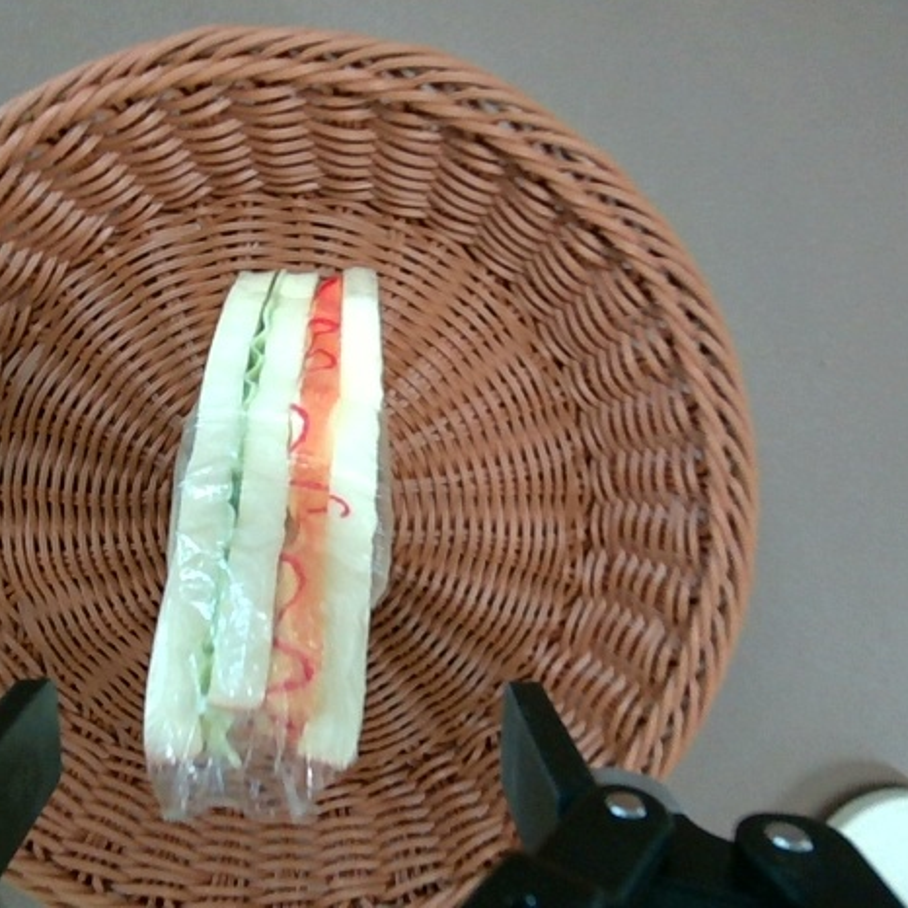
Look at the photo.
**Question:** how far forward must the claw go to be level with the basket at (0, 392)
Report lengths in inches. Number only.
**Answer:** 4.5

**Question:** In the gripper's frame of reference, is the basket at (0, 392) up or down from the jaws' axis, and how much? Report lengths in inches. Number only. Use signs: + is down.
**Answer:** -2.2

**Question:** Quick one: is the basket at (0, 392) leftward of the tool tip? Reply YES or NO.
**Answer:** YES

